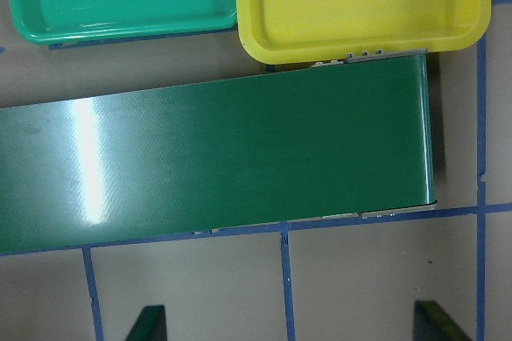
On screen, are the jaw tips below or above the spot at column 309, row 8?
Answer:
Below
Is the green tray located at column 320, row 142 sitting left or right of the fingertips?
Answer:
Right
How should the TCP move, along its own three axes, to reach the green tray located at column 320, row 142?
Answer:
51 millimeters to the right, 54 millimeters up and 257 millimeters forward
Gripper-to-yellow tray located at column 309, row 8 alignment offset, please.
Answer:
45 millimeters to the right and 200 millimeters up
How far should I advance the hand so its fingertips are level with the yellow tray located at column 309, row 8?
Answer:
317 millimeters
